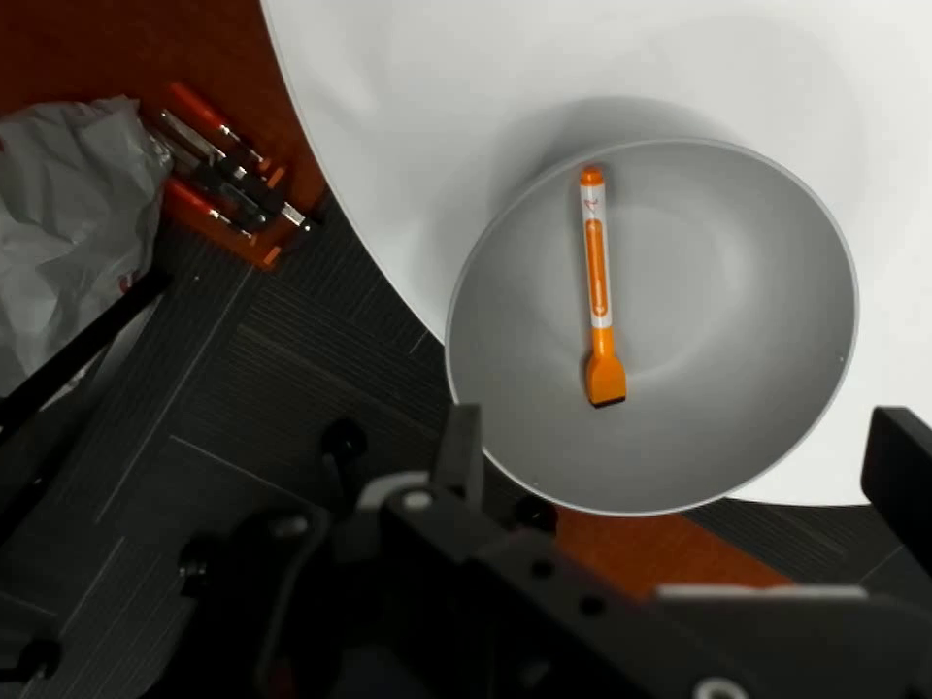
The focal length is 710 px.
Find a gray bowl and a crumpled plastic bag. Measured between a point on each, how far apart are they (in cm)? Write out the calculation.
Gray bowl: pixel (717, 389), depth ≈ 36.0 cm
Crumpled plastic bag: pixel (46, 242), depth ≈ 79.8 cm
Gap in the image plane ≈ 65.7 cm
Depth gap = 79.8 - 36.0 = 43.8 cm
Distance = √(gap in the image plane² + depth gap²) = √(65.7² + 43.8²) = 79.0 cm
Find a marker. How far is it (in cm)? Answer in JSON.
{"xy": [600, 261], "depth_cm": 31.4}
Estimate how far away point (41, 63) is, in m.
0.939
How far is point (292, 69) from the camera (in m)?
0.292
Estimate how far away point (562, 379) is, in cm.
35.1
